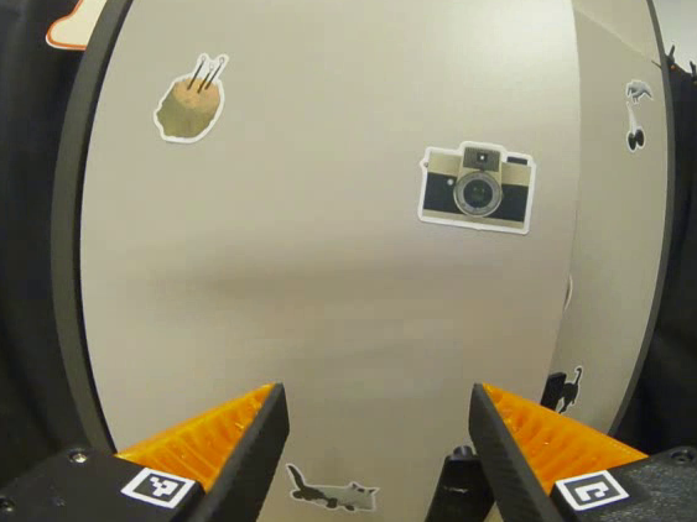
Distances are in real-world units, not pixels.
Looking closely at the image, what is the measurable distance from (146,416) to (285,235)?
16.0 cm

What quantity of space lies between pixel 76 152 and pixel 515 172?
25.1 cm

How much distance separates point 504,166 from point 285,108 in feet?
0.41

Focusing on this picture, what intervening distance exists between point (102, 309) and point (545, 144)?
0.918 feet

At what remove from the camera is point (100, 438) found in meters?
0.21

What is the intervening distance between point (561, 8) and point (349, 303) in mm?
259

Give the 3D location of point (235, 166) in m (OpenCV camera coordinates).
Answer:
(-0.059, -0.054, 0.192)

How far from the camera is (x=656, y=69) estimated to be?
0.30 metres

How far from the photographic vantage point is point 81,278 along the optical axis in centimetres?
19.1

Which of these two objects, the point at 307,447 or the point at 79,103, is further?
the point at 307,447

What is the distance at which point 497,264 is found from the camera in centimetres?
21.1

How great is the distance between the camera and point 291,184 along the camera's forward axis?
0.20 m

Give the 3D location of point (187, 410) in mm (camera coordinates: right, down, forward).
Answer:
(-98, 104, 211)

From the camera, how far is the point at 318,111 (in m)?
0.19

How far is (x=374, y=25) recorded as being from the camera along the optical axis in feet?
0.60

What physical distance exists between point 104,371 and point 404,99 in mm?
253

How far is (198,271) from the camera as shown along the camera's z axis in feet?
0.65

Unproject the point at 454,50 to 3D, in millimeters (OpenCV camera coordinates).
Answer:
(59, -136, 190)

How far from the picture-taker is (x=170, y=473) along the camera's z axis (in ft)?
0.28
